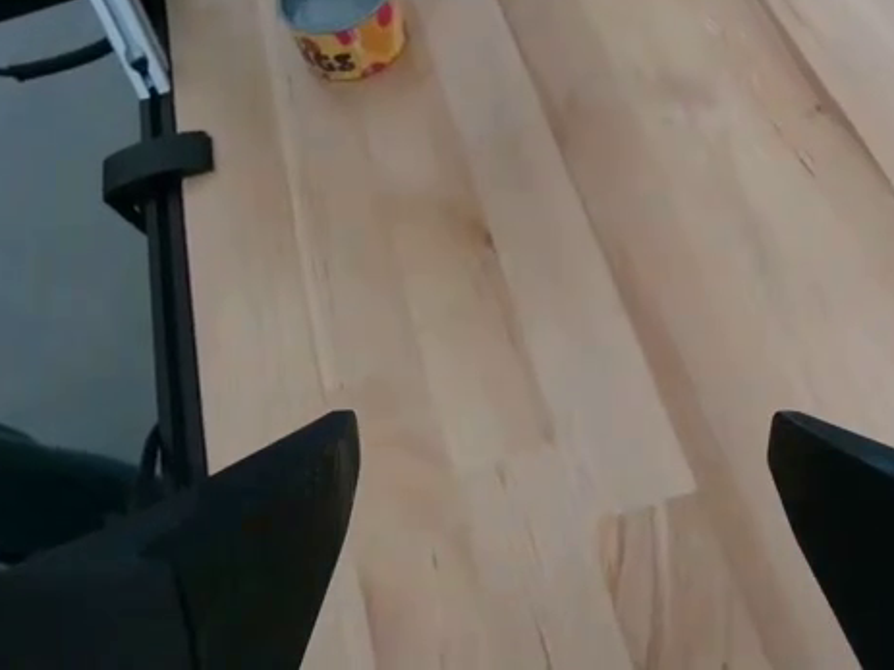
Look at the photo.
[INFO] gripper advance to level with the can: 29.6 cm
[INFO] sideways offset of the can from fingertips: left 11.1 cm
